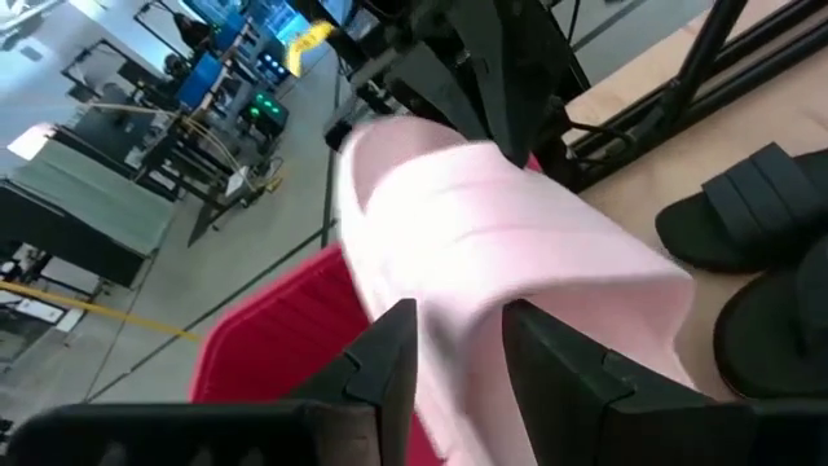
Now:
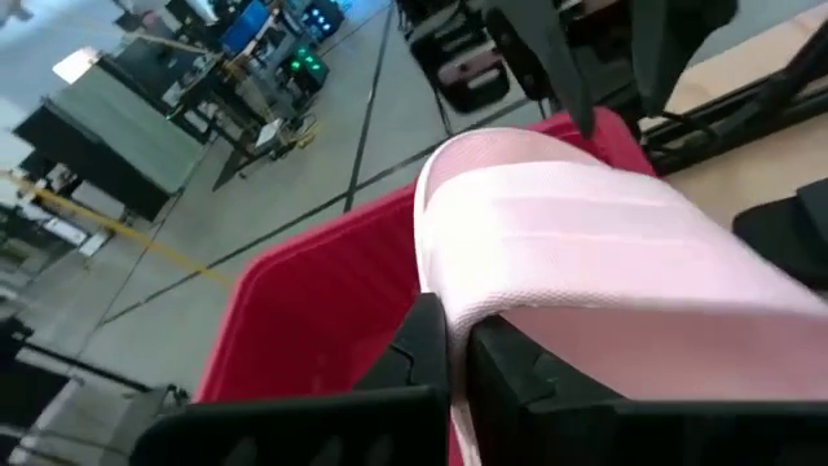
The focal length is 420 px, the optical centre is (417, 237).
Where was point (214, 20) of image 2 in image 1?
[167, 78]
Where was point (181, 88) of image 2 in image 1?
[142, 150]
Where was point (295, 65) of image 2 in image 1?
[255, 111]
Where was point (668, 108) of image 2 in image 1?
[583, 122]
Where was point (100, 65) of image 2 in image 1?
[56, 138]
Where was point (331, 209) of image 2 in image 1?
[307, 248]
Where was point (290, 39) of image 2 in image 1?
[247, 87]
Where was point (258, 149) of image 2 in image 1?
[228, 199]
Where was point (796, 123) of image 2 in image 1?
[697, 122]
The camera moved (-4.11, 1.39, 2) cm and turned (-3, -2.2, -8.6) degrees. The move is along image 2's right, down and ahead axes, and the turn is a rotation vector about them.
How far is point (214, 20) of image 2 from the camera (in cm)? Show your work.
In image 1: (167, 78)
Lens distortion: small
With the camera's turn undone = (167, 78) rotated by (3, 2.2, 8.6) degrees = (211, 21)
Parallax in x = 211 - 214 = -3 px, too small to triangulate
Depth ~ 440.5 cm
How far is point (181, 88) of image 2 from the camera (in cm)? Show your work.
In image 1: (142, 150)
Lens distortion: small
With the camera's turn undone = (142, 150) rotated by (3, 2.2, 8.6) degrees = (178, 90)
Parallax in x = 178 - 181 = -3 px, too small to triangulate
Depth ~ 449.7 cm
